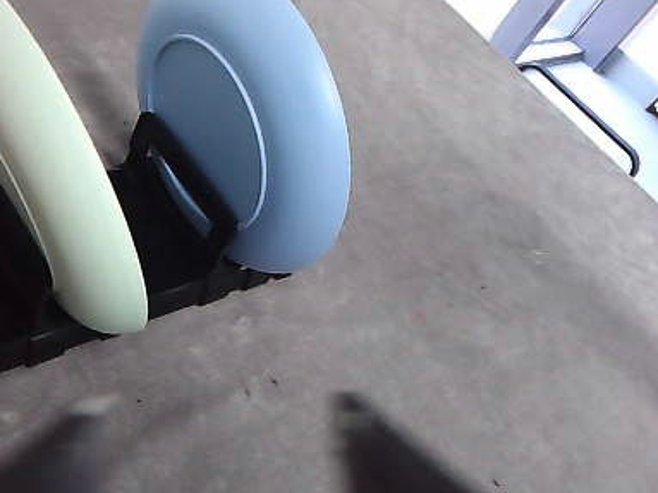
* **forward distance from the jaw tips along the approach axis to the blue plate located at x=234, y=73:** 31 centimetres
